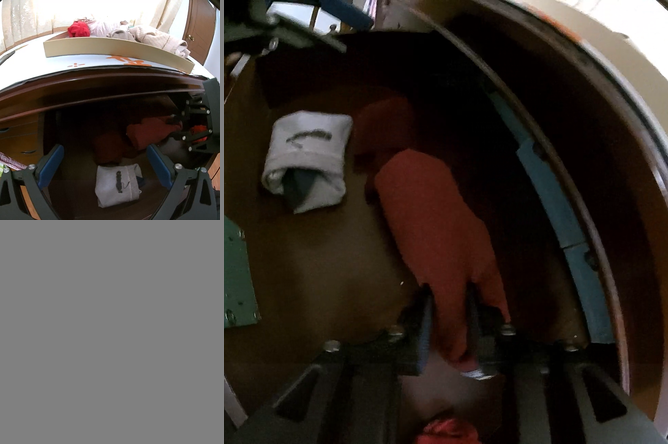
Taking depth into account, the table located at <28, 64> and the shallow cardboard tray located at <108, 49> are 5.4 in apart.
Straight-line distance, the crumpled red garment located at <78, 29> to the point at <73, 35>: 0.7 in.
By my estimate, the crumpled red garment located at <78, 29> is 6.9 in from the camera.
Relative to the camera, the point at <131, 150> sits at a depth of 8.2 in.
The direct distance between the point at <100, 43> and the point at <131, 150> works out to 8.3 in.
